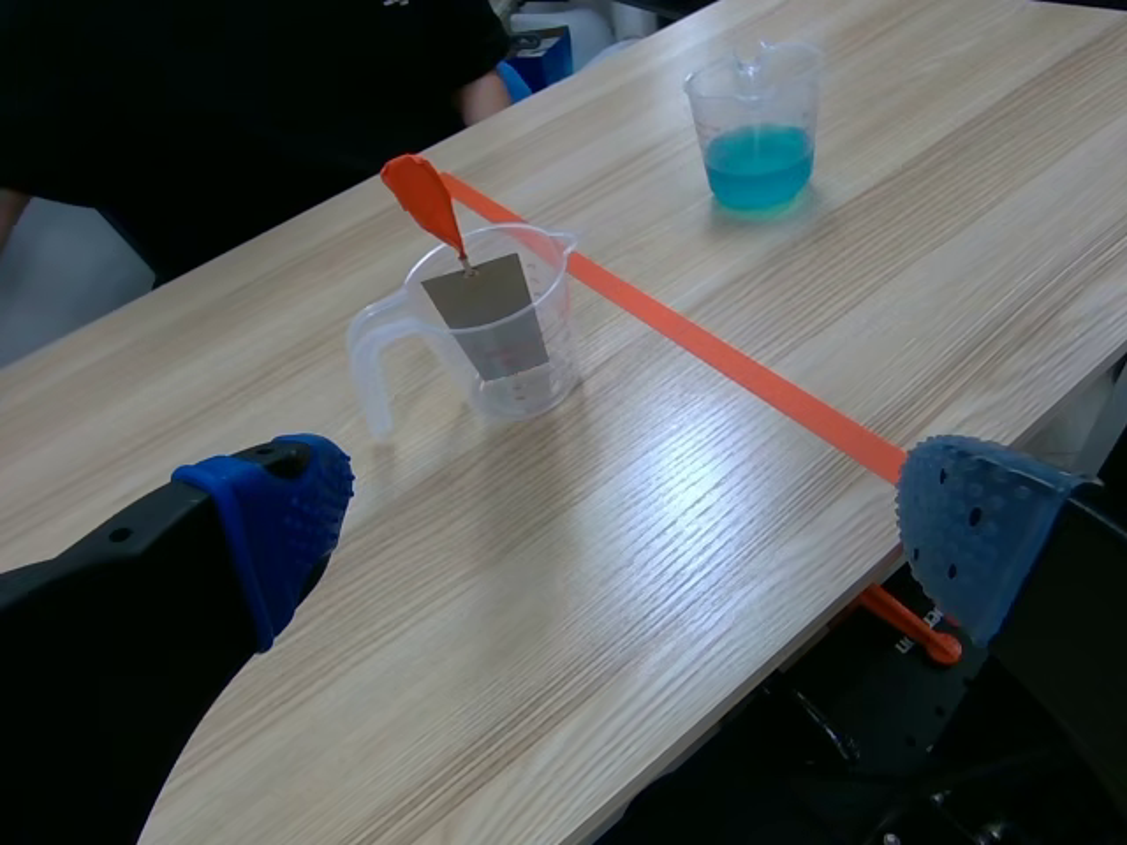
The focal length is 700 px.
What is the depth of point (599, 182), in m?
0.579
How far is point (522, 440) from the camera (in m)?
0.405
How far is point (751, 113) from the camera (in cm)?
45.3
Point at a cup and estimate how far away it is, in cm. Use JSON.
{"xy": [752, 106], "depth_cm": 44.9}
